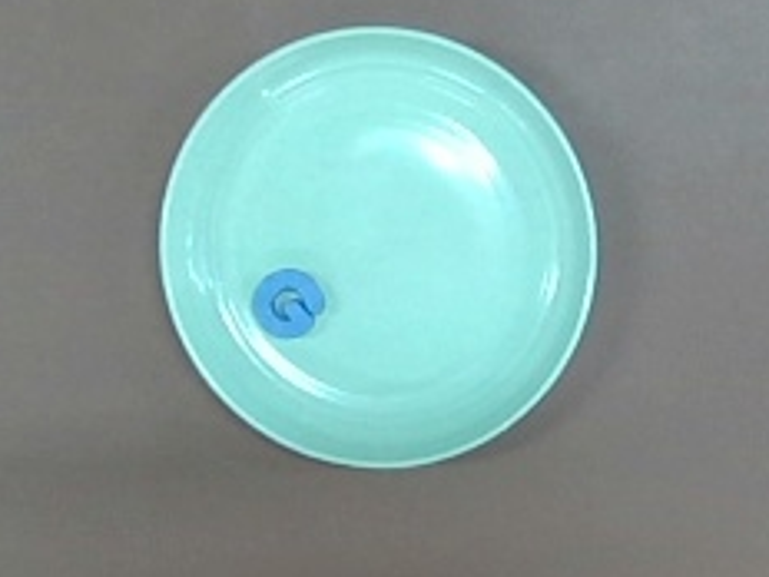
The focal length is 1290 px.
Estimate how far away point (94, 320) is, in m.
0.613
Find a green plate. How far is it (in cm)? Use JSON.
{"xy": [462, 101], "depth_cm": 58.4}
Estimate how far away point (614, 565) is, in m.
0.629
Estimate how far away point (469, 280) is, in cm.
60.2
